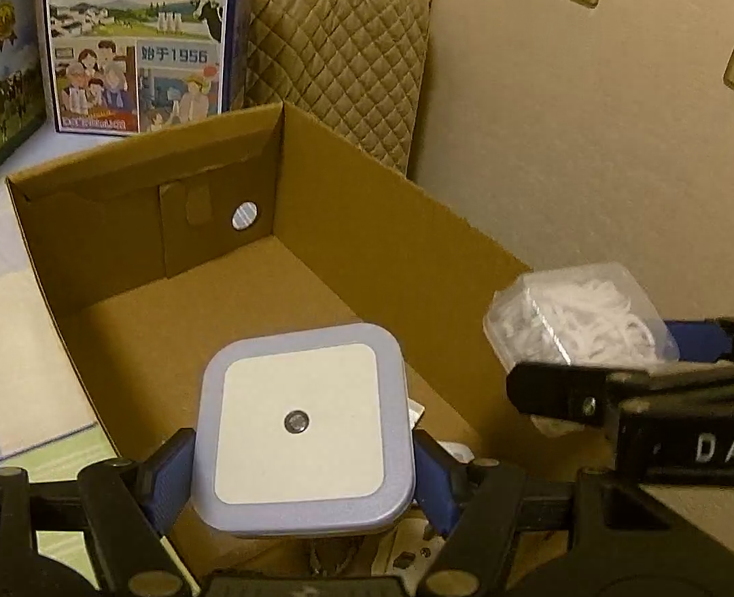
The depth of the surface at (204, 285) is 15.1 inches.
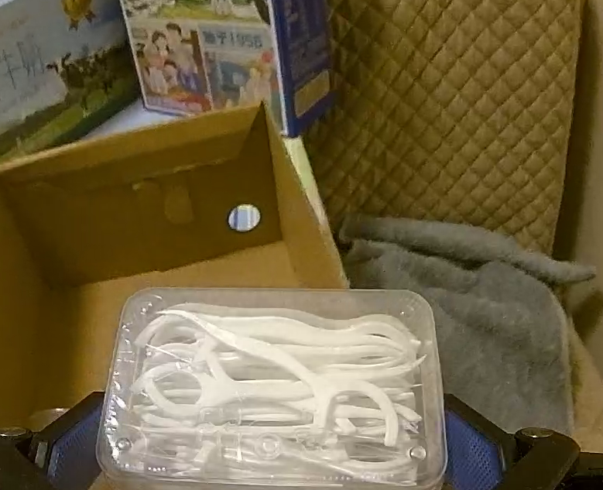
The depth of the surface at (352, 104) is 27.4 inches.
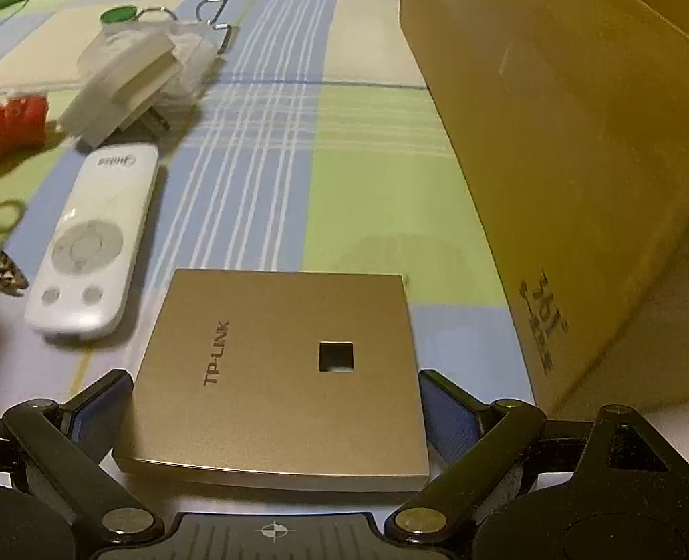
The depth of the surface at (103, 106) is 8.6 inches.
